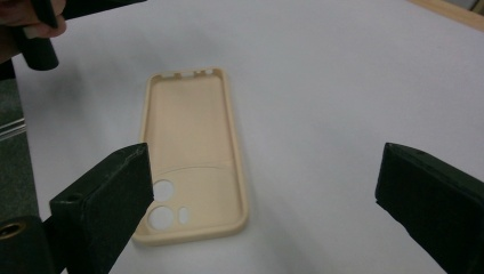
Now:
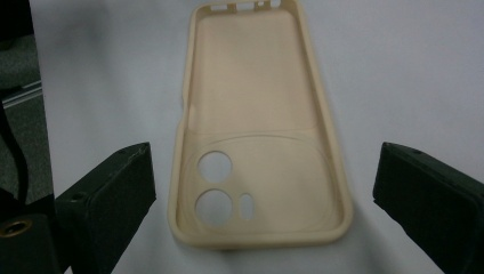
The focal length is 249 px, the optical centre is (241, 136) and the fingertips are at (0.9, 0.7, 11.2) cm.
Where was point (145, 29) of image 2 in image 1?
[111, 92]
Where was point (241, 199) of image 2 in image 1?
[180, 210]
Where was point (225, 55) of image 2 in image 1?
[171, 110]
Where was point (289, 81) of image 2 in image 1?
[215, 127]
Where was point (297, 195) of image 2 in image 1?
[216, 204]
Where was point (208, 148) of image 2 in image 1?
[157, 178]
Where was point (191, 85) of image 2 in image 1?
[146, 133]
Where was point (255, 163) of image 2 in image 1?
[190, 186]
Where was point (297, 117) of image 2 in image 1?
[219, 152]
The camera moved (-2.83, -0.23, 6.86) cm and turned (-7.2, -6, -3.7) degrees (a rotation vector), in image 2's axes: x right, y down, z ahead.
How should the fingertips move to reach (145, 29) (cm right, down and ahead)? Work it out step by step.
Match in image 1: (111, 92)
Lens distortion: small
With the camera's turn undone = (111, 92) rotated by (7.2, 6, 3.7) degrees = (143, 54)
Disparity in y = 54 − 29 = 25 px
Pixels from centre = 54 − 136 = -82 px
Depth = (focal length × move down − pixels from centre × move ahead) ÷ disparity = (249 × (-0.23) − (-82) × 6.86) ÷ 25 = (-57.27 − (-562.52)) ÷ 25 = 505.25 ÷ 25 = 20.2 cm
Right of the camera = (x − centre x) × depth ÷ focal length = (145 − 241) × 20.2 ÷ 249 = -7.8 cm
Down from the camera = (y − centre y) × depth ÷ focal length = (29 − 136) × 20.2 ÷ 249 = -8.7 cm
From the fingertips = (right, down, depth) − fingertips = (-7.8, -8.7, 20.2) − (0.9, 0.7, 11.2) = (-8.7, -9.4, 9.0) cm
Is that point where the fingertips would close? no
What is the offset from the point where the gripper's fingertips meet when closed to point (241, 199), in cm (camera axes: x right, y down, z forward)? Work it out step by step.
Match in image 1: (180, 210)
Lens distortion: small
With the camera's turn undone = (180, 210) rotated by (7.2, 6, 3.7) degrees = (205, 173)
Disparity in x = 205 − 241 = -36 px
Pixels from centre = 205 − 241 = -36 px
Depth = (focal length × move right − pixels from centre × move ahead) ÷ disparity = (249 × (-2.83) − (-36) × 6.86) ÷ (-36) = (-704.67 − (-246.96)) ÷ (-36) = -457.71 ÷ (-36) = 12.7 cm
Right of the camera = (x − centre x) × depth ÷ focal length = (241 − 241) × 12.7 ÷ 249 = 0.0 cm
Down from the camera = (y − centre y) × depth ÷ focal length = (199 − 136) × 12.7 ÷ 249 = 3.2 cm
From the fingertips = (right, down, depth) − fingertips = (0.0, 3.2, 12.7) − (0.9, 0.7, 11.2) = (-0.9, 2.5, 1.5) cm
Is that point where the fingertips would close? no
